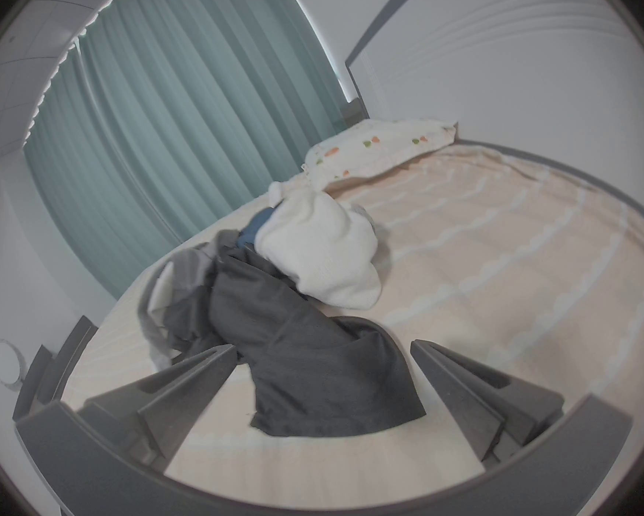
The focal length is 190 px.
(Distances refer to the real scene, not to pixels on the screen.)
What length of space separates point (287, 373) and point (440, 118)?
2.119ft

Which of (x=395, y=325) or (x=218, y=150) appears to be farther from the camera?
(x=218, y=150)

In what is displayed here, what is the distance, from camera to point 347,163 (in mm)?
446

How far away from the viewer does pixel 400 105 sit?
53.7cm

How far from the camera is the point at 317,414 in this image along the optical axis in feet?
0.423

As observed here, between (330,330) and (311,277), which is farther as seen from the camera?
(311,277)

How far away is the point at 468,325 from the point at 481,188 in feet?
0.829

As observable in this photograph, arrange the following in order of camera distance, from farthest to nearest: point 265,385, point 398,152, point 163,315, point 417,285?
point 398,152, point 163,315, point 417,285, point 265,385

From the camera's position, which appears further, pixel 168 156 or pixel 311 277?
pixel 168 156

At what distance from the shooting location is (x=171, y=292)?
0.796 feet

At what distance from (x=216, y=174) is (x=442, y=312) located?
1531mm

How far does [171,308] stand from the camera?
239 mm

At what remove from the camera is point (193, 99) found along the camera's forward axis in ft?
2.921

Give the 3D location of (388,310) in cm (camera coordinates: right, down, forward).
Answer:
(6.9, 5.4, 19.0)

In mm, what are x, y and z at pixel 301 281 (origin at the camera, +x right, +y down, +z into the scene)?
(-21, 25, 199)

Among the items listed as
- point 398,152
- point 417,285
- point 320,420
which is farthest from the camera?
point 398,152

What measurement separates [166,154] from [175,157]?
3.33 inches

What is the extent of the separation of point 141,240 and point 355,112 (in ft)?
6.805

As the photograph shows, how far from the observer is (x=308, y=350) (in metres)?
0.158

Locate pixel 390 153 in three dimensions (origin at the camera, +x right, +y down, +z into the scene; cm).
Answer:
(17.2, -25.9, 42.8)

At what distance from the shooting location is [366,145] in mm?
444

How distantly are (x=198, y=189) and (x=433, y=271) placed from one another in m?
1.597

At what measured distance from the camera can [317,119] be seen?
1.161 metres
